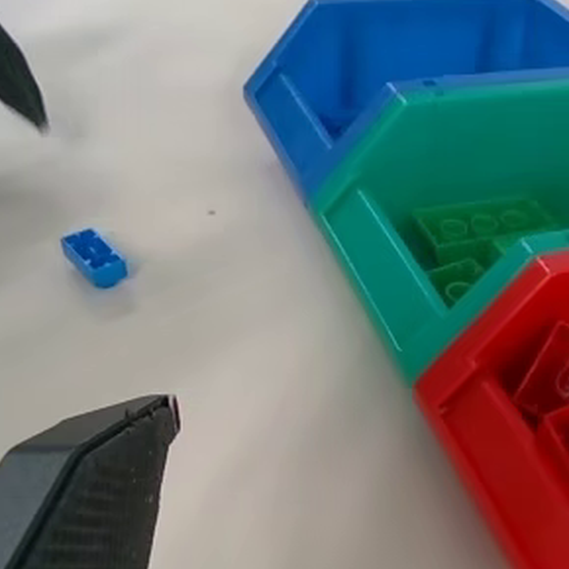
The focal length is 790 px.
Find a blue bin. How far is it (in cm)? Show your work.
Position in the image: (354, 51)
Edge pixels: (259, 120), (557, 3)
Size in pixels = sqrt((557 - 259)**2 + (120 - 3)**2) = 320 px
Actual size ~ 17.7 cm
Distance = focal length * actual size / size in pixels = 790 * 17.7 / 320 = 43.7 cm
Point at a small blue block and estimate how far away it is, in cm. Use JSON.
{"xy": [87, 250], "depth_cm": 33.3}
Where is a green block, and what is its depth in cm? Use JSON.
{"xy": [475, 185], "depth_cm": 35.9}
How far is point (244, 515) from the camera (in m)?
0.257
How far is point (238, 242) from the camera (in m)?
0.365
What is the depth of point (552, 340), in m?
0.253
